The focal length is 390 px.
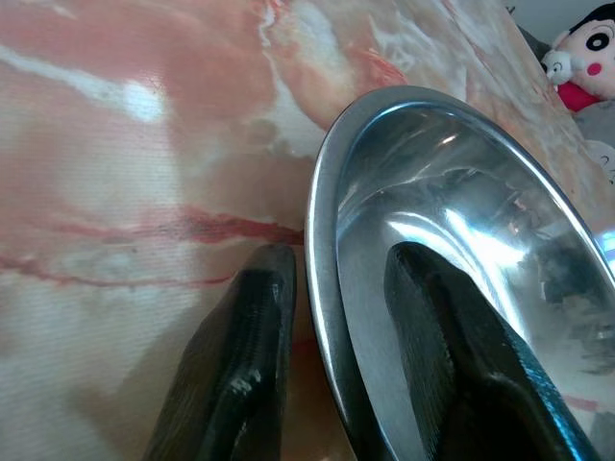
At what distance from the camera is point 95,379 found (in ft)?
0.279

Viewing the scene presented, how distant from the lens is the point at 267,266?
0.085 metres

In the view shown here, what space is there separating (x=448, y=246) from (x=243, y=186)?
0.103 meters

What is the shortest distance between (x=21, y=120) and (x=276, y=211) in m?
0.076

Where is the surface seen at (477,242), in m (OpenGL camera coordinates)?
(0.082, -0.007, -0.193)

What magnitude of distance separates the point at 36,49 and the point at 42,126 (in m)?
0.028

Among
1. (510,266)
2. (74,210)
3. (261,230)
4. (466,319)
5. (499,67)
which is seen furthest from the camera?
(499,67)

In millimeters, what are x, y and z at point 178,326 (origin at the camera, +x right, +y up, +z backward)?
(-34, -25, -100)

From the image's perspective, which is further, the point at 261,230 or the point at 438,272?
the point at 261,230

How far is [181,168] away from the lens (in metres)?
0.123

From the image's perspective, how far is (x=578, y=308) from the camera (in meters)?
0.188

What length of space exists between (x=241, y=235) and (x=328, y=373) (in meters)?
0.060

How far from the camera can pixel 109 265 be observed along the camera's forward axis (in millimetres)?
98

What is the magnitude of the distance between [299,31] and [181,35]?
7.0 cm

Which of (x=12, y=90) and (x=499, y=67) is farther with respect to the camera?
(x=499, y=67)

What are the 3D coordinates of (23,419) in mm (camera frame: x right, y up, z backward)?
(-56, -37, -76)

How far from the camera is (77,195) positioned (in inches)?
4.00

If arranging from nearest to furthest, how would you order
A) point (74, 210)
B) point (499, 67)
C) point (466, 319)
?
point (466, 319) < point (74, 210) < point (499, 67)

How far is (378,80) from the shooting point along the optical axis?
0.219m

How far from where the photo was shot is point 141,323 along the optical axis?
0.096 metres

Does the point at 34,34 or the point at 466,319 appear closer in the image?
the point at 466,319

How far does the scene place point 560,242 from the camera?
0.621ft

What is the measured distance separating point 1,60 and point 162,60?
4.7 cm
